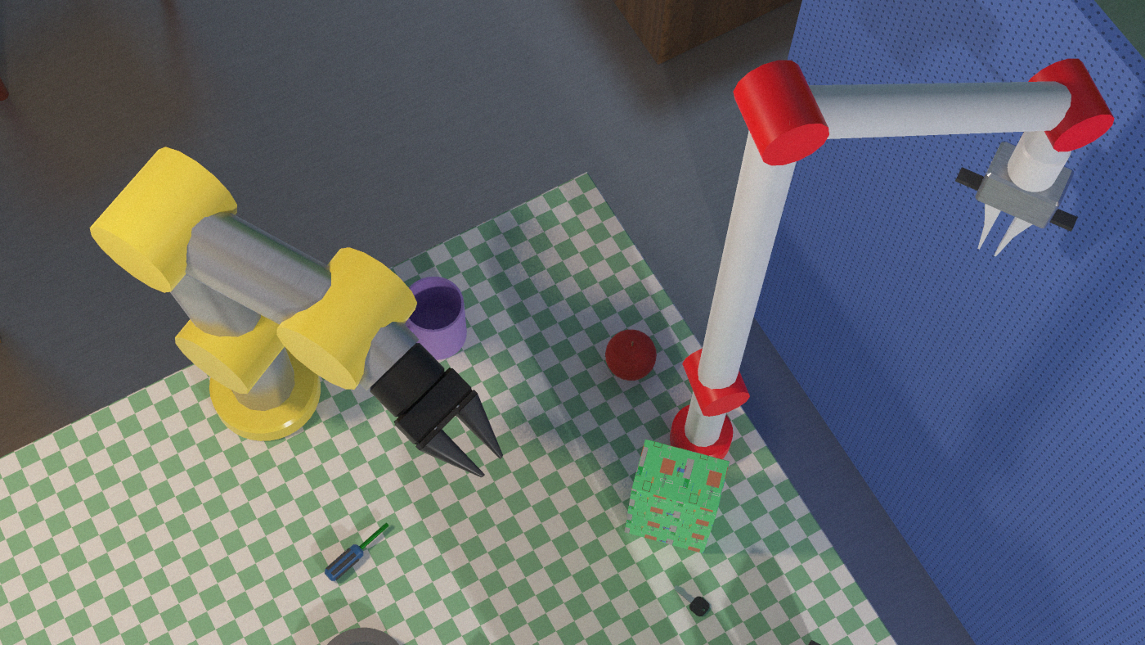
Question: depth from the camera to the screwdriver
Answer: around 6.2 ft

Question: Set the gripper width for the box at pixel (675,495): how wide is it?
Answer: around 0.3 ft

